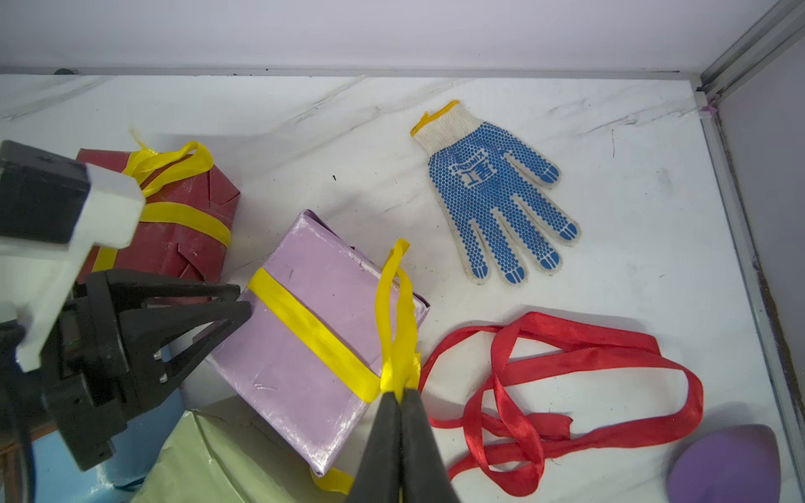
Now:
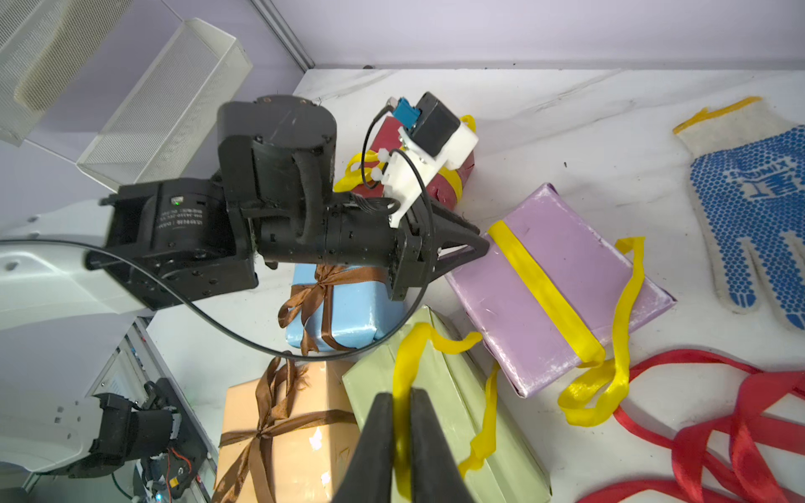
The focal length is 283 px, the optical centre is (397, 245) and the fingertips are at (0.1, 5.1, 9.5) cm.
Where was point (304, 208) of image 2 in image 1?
out of view
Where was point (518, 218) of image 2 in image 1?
[279, 260]
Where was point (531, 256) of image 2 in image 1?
[300, 302]
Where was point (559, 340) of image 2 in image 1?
[343, 390]
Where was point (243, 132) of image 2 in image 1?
out of view
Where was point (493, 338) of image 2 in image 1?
[276, 419]
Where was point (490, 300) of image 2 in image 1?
[265, 373]
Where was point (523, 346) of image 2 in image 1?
[310, 415]
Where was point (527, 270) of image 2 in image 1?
[299, 320]
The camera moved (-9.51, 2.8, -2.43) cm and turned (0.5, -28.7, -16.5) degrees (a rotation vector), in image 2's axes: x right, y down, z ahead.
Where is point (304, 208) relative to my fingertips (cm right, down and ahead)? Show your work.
Same point in image 1: out of view, so can't triangulate
Depth: about 19.0 cm
Right of the camera: about -6.3 cm
Down from the camera: about -2.3 cm
From the fingertips = (right, down, depth) - fingertips = (-6.3, -2.3, 19.0) - (0.1, 5.1, 9.5) = (-6.4, -7.4, 9.5) cm
Between the fingers? no
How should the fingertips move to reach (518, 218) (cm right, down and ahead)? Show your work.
Same point in image 1: (279, 260)
Lens distortion: small
Corrected for the turn = (279, 260) rotated by (-0.5, 28.7, 16.5) degrees = (425, 249)
Disparity in x = 425 - 518 = -93 px
Pixels from centre = 425 - 397 = 28 px
Depth = (focal length * move right - pixels from centre * move ahead) / disparity = (283 * (-9.51) - 28 * (-2.43)) / (-93) = (-2691.33 - (-68.04)) / (-93) = -2623.29 / (-93) = 28.2 cm
Right of the camera: about 12.1 cm
Down from the camera: about -2.5 cm
From the fingertips = (right, down, depth) - fingertips = (12.1, -2.5, 28.2) - (0.1, 5.1, 9.5) = (12.0, -7.6, 18.7) cm
Between the fingers? no
